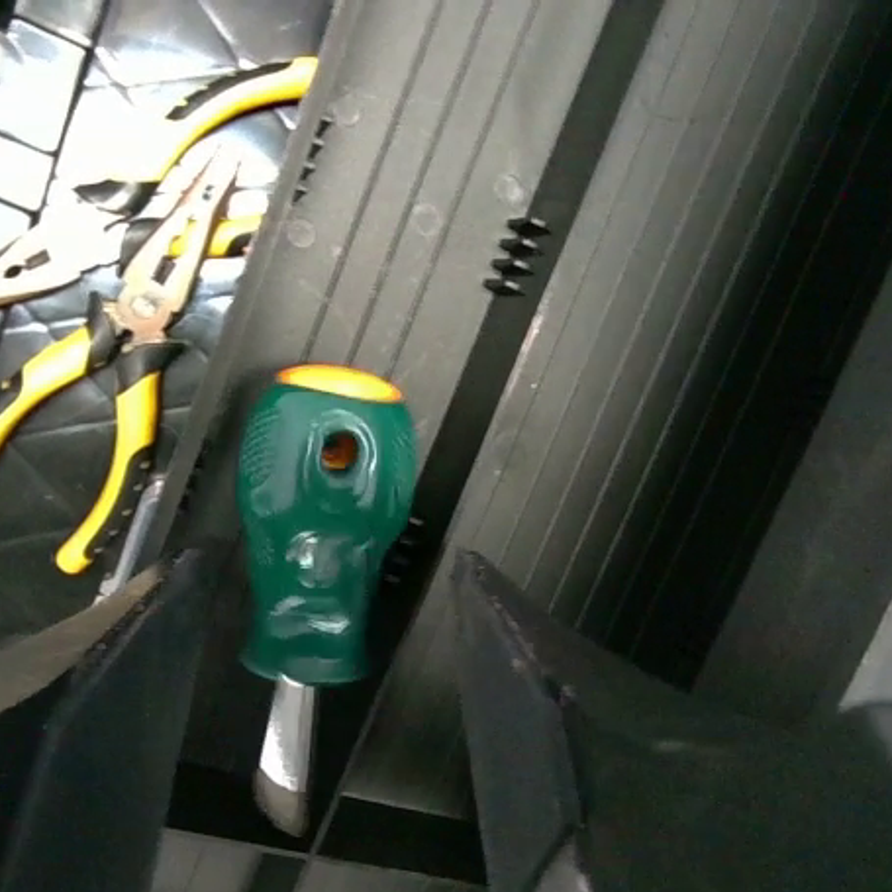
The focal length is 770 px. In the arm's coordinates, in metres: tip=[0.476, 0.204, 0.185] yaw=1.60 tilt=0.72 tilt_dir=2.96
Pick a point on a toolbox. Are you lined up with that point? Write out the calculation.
Toolbox: pixel (675, 295)
Where the gripper would land if it went straight down: (326, 562)
Gap right in the picture ≈ 0.084 m
Gap up in the picture ≈ 0.055 m
Picture right, in the arm's axes = (cos(yaw), sin(yaw)) = (cos(1.60), sin(1.60)) = (-0.029, 1.000)
Picture up, in the arm's axes = (-sin(yaw), cos(yaw)) = (-1.000, -0.029)
Move = gap right × picture right + gap up × picture up = 0.084 × (-0.029, 1.000) + 0.055 × (-1.000, -0.029) = (-0.057, 0.082) m
New position = tip + move = (0.476, 0.204) + (-0.057, 0.082) = (0.419, 0.286) m
Distance to move = √((-0.057)² + 0.082²) = 0.100 m
Lined up (within 0.02 m)? 0.100 ≥ 0.02, so no
